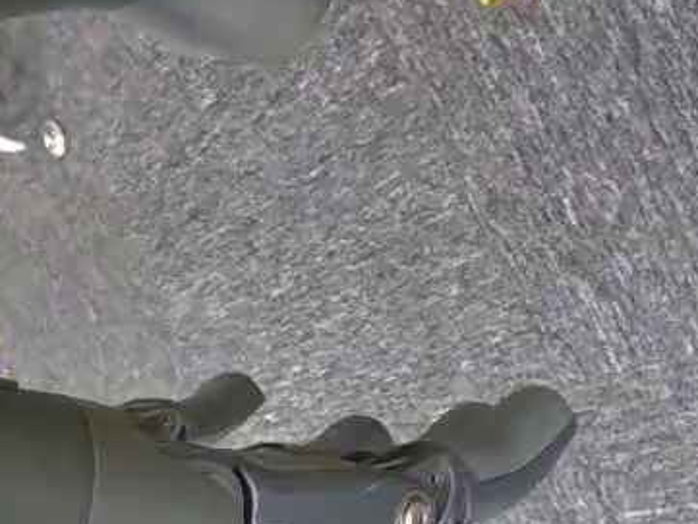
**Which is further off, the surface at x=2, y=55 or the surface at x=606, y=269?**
the surface at x=2, y=55

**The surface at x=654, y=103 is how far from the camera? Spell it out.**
twenty-three inches

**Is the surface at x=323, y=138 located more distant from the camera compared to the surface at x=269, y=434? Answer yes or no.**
no

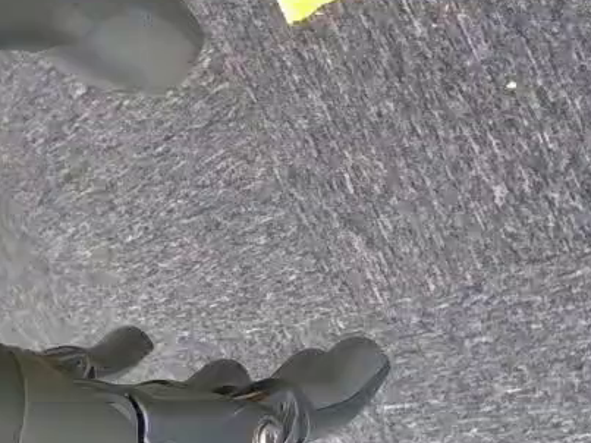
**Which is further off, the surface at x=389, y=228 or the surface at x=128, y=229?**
the surface at x=128, y=229

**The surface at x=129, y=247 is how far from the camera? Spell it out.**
thirty-four inches

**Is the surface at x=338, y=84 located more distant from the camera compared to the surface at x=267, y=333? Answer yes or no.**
no

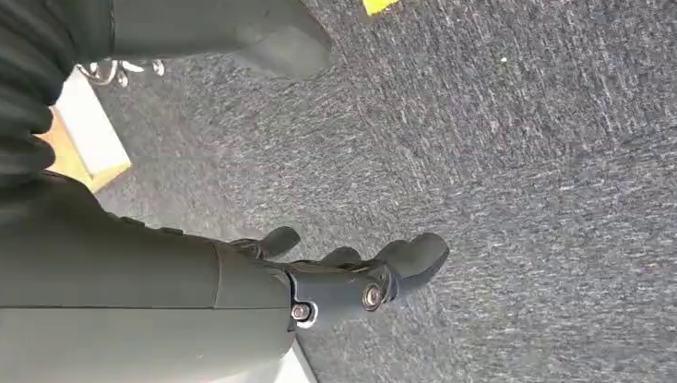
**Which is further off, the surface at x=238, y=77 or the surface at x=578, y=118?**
the surface at x=238, y=77

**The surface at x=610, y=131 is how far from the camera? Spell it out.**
twenty inches

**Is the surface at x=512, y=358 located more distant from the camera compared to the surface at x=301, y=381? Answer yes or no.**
no

